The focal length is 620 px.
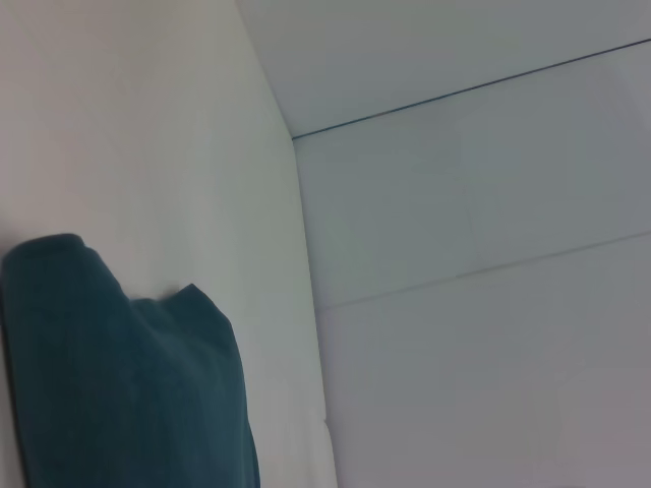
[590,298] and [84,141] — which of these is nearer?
[84,141]

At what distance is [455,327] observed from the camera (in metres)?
0.932

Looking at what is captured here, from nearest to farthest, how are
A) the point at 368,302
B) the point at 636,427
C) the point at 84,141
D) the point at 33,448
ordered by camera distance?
the point at 33,448 → the point at 84,141 → the point at 636,427 → the point at 368,302

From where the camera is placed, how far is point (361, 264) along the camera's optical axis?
1.040 m

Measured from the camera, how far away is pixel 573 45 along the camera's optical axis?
1.118 m

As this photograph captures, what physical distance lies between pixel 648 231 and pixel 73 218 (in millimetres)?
866

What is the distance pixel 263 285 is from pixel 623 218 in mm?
584

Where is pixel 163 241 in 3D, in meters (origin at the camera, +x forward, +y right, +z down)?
(0.455, -0.114, -0.005)

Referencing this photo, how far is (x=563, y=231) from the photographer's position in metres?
0.967

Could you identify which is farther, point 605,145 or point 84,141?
point 605,145

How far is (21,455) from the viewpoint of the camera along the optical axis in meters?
0.259

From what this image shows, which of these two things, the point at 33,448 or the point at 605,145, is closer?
the point at 33,448

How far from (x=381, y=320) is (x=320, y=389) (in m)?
0.147

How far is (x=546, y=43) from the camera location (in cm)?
110.7

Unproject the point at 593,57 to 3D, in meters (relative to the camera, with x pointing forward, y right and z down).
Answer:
(1.139, 0.500, -0.348)

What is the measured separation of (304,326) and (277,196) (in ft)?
0.651

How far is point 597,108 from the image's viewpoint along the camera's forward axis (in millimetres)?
1075

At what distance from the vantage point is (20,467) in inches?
10.07

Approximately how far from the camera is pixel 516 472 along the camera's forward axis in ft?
2.656

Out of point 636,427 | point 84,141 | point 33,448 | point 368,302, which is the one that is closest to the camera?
point 33,448

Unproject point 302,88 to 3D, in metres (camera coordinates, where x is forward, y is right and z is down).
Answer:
(1.121, -0.029, -0.288)

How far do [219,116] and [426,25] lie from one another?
0.498 m

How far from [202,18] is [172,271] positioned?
407 mm
